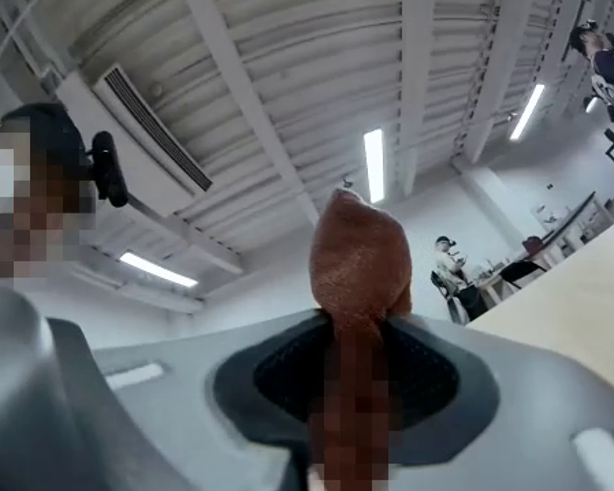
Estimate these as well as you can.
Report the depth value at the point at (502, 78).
The z-distance from the camera to the point at (502, 78) is 148.0cm.
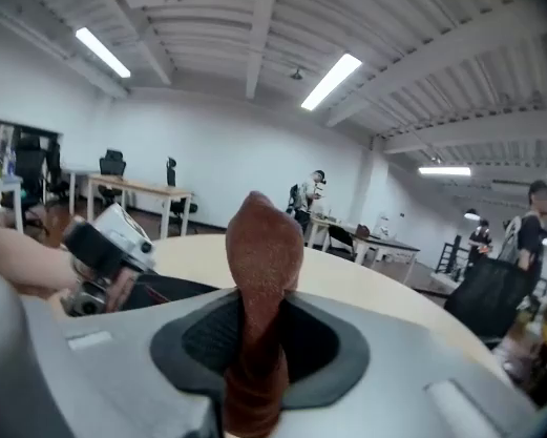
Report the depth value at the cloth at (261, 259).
The z-distance from the camera to the cloth at (261, 259) is 9.4cm.
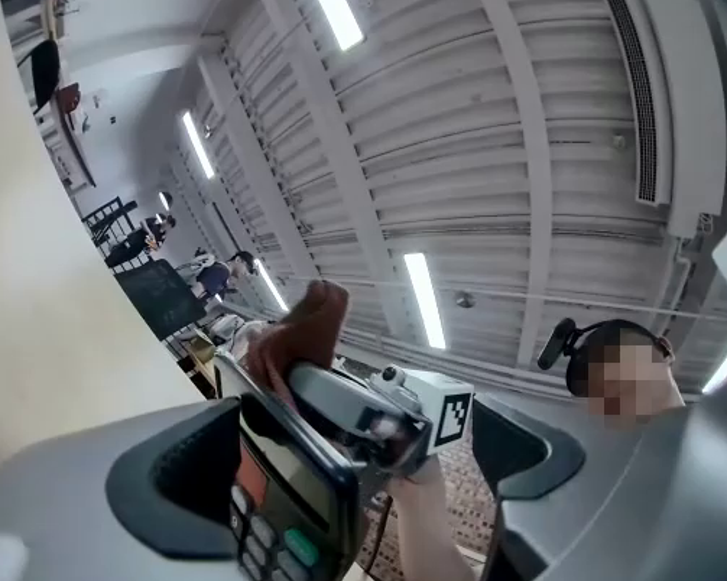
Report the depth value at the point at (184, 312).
The z-distance from the camera to the point at (184, 312) is 97.5cm.
